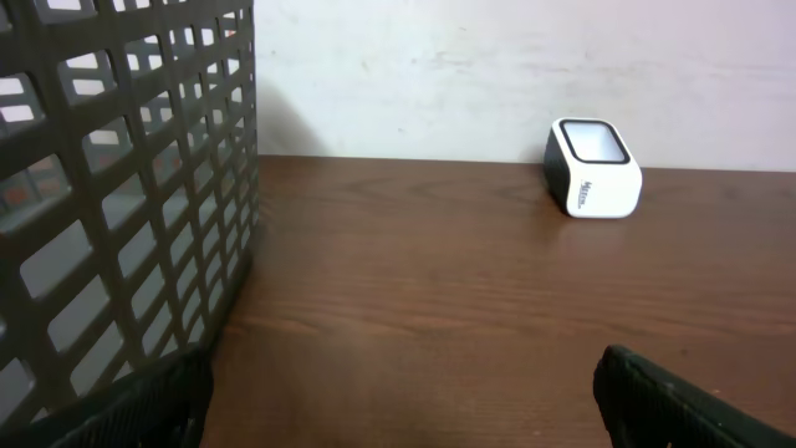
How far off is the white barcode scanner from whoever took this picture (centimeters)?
46.6 cm
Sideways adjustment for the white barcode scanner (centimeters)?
22.1 cm to the right
